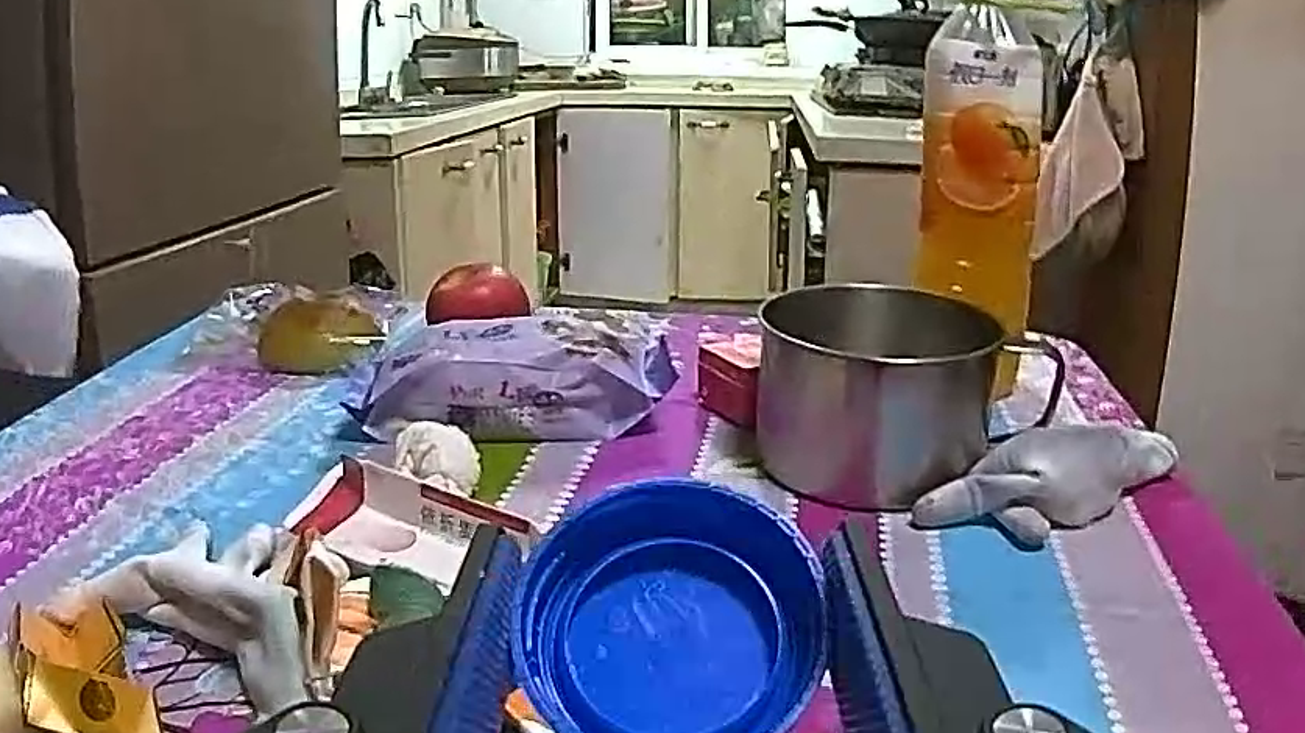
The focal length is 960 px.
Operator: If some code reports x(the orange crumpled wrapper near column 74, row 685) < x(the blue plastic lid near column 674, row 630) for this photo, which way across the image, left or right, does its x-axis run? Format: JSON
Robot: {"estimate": "right"}
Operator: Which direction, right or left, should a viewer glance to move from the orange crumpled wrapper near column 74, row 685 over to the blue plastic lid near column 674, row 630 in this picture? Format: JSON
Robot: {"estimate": "right"}
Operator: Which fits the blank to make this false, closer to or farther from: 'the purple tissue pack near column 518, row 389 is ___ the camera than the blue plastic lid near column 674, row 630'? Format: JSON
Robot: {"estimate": "closer to"}
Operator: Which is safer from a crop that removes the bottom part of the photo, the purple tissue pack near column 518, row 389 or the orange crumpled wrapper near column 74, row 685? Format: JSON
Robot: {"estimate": "the purple tissue pack"}
